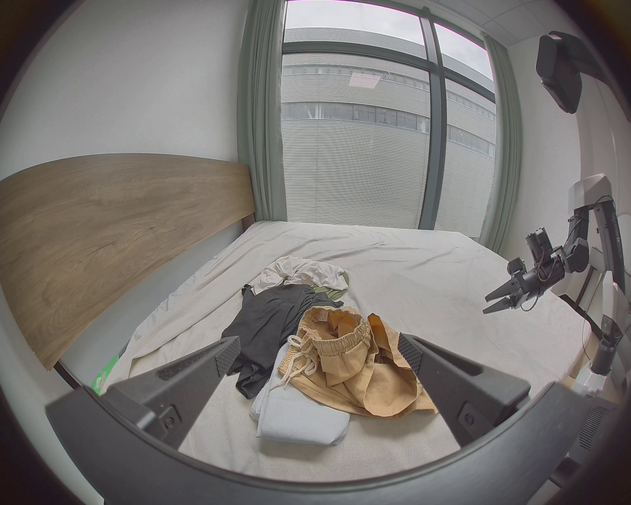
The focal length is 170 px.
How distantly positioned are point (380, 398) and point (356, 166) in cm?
152.1

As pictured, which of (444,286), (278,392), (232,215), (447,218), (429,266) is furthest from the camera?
(447,218)

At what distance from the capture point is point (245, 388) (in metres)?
0.24

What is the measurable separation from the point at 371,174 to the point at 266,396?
5.171 ft

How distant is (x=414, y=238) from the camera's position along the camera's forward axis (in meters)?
1.13

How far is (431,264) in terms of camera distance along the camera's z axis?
75.6 cm

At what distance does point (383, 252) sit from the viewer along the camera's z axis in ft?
2.87

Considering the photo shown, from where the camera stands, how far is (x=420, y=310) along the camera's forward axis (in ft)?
1.56

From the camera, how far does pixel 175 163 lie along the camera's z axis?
0.51 m

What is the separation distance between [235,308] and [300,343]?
253 mm

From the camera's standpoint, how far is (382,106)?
1.13m

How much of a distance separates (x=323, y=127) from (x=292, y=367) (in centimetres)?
159.3

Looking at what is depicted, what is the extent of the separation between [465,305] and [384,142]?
138.9 cm

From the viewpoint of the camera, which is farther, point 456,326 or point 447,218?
point 447,218

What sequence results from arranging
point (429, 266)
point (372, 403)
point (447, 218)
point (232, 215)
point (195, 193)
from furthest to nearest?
1. point (447, 218)
2. point (232, 215)
3. point (429, 266)
4. point (195, 193)
5. point (372, 403)

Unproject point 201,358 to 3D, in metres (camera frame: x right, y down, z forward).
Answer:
(-0.048, 0.044, 0.056)

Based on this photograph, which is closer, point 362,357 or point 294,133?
point 362,357

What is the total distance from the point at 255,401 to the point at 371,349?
230 mm

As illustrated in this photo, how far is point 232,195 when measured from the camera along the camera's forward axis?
1006 mm

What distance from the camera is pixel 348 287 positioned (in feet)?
1.95

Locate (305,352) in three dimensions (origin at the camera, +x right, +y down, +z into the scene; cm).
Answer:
(-1.8, 19.2, 30.0)

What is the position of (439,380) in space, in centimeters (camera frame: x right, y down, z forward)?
(5.3, 5.5, 5.2)

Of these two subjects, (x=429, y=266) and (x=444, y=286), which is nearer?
(x=444, y=286)
